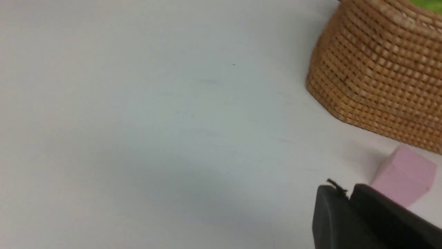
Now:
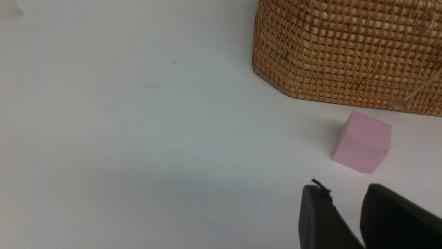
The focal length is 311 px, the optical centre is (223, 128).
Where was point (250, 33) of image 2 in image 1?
[307, 50]
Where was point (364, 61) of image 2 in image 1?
[421, 99]
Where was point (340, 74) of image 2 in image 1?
[394, 107]
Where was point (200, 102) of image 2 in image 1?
[253, 105]
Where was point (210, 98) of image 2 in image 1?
[263, 104]
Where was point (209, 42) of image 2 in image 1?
[268, 51]
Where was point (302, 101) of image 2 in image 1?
[349, 125]
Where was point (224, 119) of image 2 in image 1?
[273, 126]
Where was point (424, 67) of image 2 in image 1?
out of view
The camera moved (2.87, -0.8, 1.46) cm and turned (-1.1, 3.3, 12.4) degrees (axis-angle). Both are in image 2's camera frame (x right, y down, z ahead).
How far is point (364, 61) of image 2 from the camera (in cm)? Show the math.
Match in image 1: (421, 99)
Lens distortion: small
Corrected for the turn = (421, 99) rotated by (1.1, -3.3, -12.4) degrees = (386, 55)
Disparity in x = 386 − 364 = 22 px
Pixels from centre = 386 − 223 = 163 px
Depth = (focal length × move right − pixels from centre × move ahead) ÷ disparity = (311 × 2.87 − 163 × 1.46) ÷ 22 = (892.57 − 237.98) ÷ 22 = 654.59 ÷ 22 = 29.8 cm
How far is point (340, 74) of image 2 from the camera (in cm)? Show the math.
Match in image 1: (394, 107)
Lens distortion: small
Corrected for the turn = (394, 107) rotated by (1.1, -3.3, -12.4) degrees = (363, 68)
Disparity in x = 363 − 340 = 23 px
Pixels from centre = 363 − 223 = 140 px
Depth = (focal length × move right − pixels from centre × move ahead) ÷ disparity = (311 × 2.87 − 140 × 1.46) ÷ 23 = (892.57 − 204.4) ÷ 23 = 688.17 ÷ 23 = 29.9 cm
